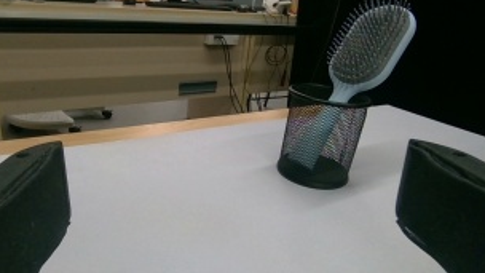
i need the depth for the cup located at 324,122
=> The cup located at 324,122 sits about 36.0 centimetres away.
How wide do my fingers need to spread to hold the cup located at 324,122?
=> I'd estimate 7.6 centimetres.
